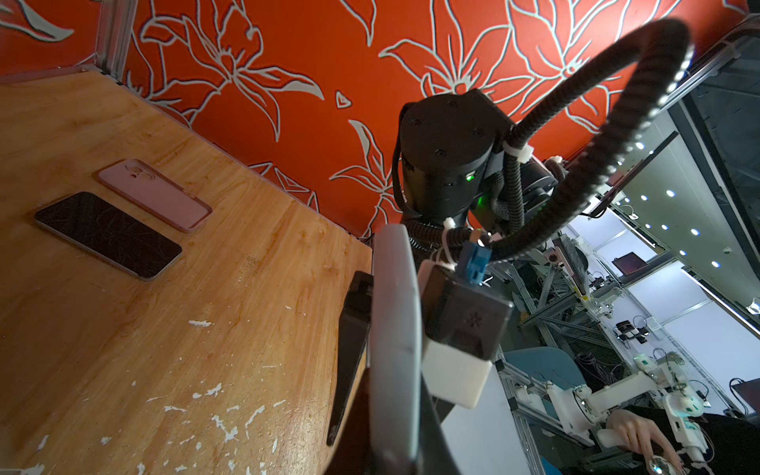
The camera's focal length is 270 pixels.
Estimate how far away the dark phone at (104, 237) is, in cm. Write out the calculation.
Real size ≈ 7.2 cm
Opposite edges: (96, 254), (120, 210)
Size in pixels = √((120 - 96)² + (254 - 210)²) = 50 px
Distance from the camera = focal length × real size / size in pixels = 270 × 7.2 / 50 = 38.9 cm
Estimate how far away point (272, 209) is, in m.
0.629
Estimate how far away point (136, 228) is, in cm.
40.0
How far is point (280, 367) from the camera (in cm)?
42.2
